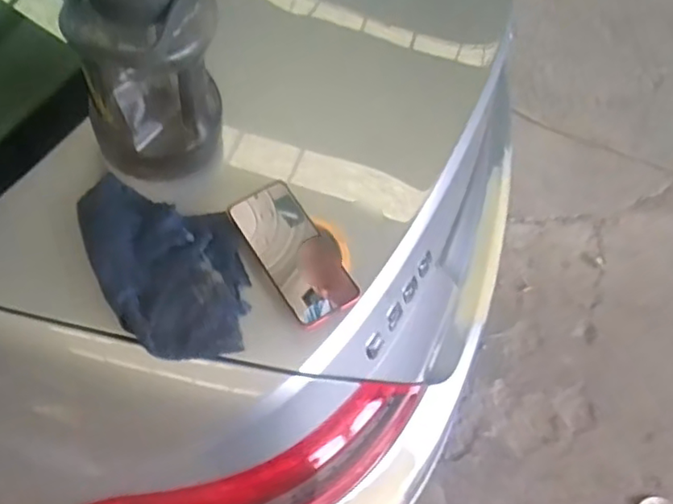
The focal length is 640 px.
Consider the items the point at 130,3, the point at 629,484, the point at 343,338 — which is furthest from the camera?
the point at 629,484

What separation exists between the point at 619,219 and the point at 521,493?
831 millimetres

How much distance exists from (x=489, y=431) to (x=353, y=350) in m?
1.03

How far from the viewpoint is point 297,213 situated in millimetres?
689

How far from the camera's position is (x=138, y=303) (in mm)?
624

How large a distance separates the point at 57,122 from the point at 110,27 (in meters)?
0.24

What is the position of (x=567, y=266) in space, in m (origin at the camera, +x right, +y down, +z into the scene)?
(0.651, 0.040, 1.853)

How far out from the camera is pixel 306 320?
0.65 m

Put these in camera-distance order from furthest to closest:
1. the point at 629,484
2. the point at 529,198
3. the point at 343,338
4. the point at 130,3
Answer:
1. the point at 529,198
2. the point at 629,484
3. the point at 343,338
4. the point at 130,3

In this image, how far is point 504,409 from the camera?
1638 mm

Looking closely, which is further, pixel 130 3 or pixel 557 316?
pixel 557 316

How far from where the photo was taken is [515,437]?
1622 millimetres

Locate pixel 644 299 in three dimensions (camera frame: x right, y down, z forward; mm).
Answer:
(832, 128, 1786)

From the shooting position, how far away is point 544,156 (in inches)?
82.14

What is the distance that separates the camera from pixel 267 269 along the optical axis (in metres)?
0.66

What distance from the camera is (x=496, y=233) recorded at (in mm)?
1212

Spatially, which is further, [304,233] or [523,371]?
[523,371]

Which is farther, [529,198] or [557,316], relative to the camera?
[529,198]

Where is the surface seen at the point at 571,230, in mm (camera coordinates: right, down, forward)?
(670, -61, 1875)

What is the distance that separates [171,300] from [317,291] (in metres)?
0.15

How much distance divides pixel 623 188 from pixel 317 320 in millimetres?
1665

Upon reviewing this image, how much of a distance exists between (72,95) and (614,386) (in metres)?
1.46

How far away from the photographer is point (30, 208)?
70.4 centimetres
